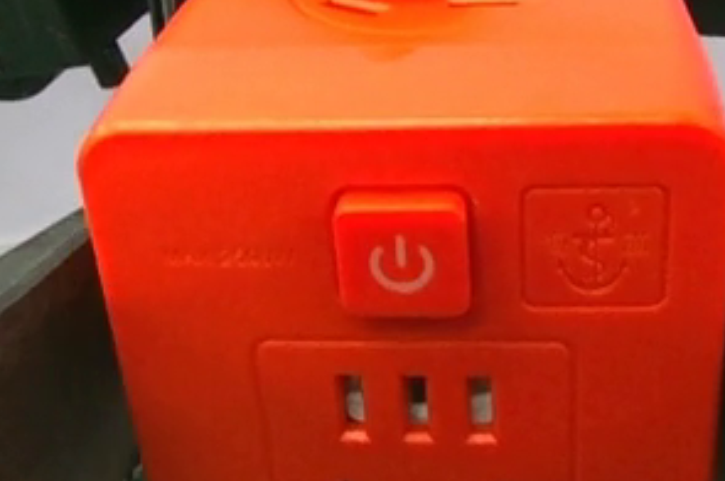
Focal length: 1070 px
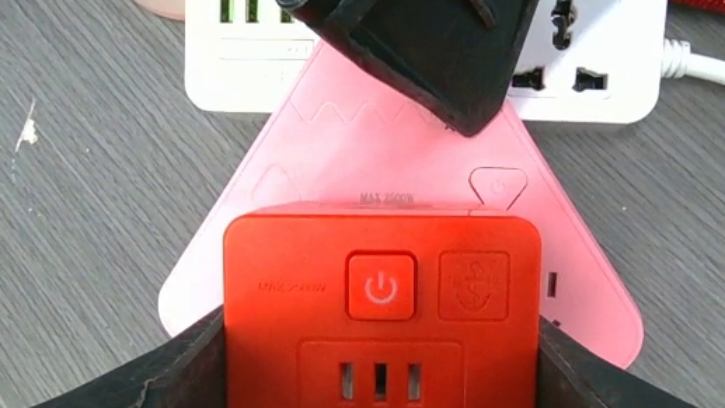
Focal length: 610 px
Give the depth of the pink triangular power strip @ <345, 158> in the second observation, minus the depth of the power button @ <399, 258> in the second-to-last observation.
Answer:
80mm
